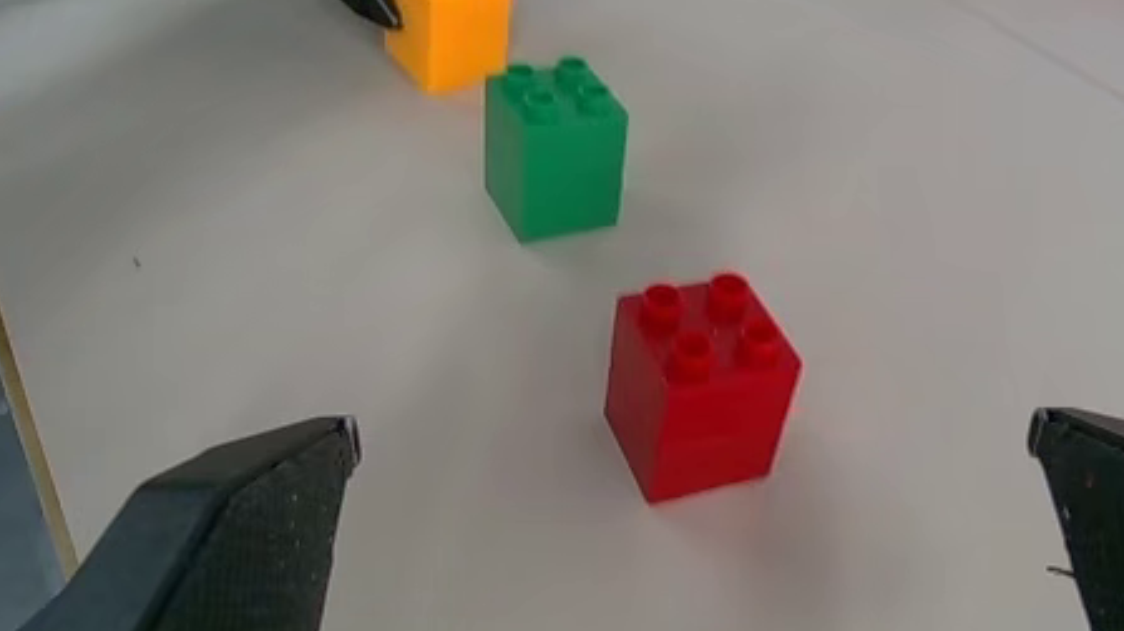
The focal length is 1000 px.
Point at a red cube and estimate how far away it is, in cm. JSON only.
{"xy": [705, 368], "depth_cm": 20.1}
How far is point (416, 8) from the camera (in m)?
0.32
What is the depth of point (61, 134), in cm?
30.2
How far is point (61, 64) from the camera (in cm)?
32.9
